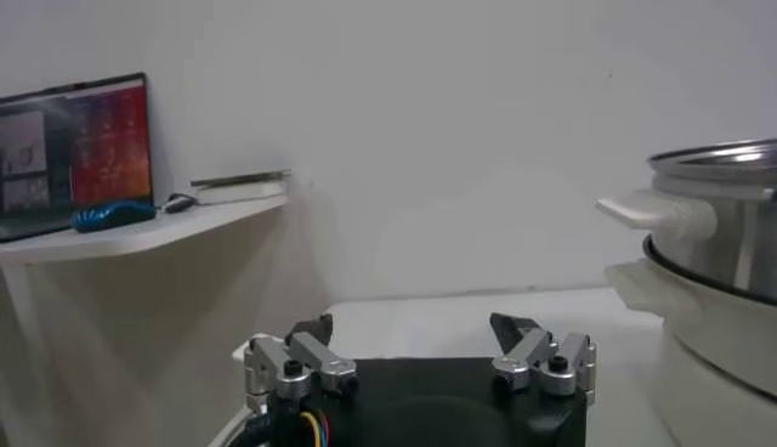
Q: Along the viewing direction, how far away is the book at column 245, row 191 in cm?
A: Its depth is about 65.4 cm.
